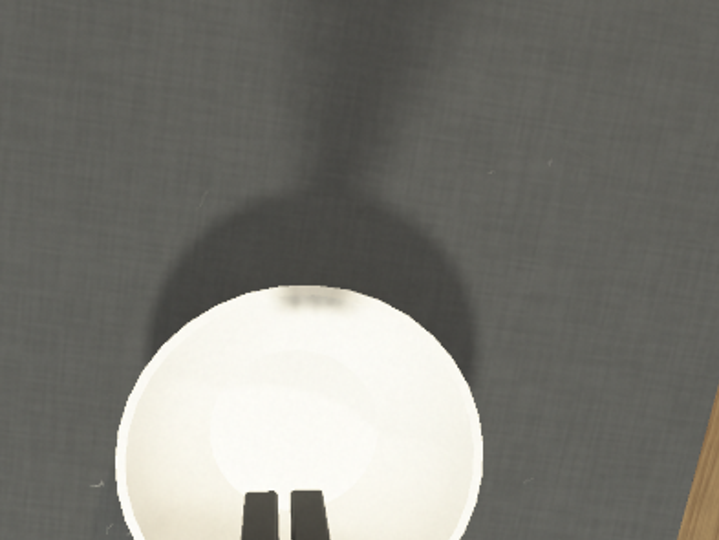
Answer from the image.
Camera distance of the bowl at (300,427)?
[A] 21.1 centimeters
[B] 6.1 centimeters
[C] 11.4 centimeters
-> [A] 21.1 centimeters
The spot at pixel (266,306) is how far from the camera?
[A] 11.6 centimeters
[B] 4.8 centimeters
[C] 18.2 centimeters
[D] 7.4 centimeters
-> [C] 18.2 centimeters
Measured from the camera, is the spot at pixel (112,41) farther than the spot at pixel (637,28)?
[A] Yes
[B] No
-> [B] No
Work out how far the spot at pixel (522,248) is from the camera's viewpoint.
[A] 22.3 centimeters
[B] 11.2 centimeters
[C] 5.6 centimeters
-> [A] 22.3 centimeters
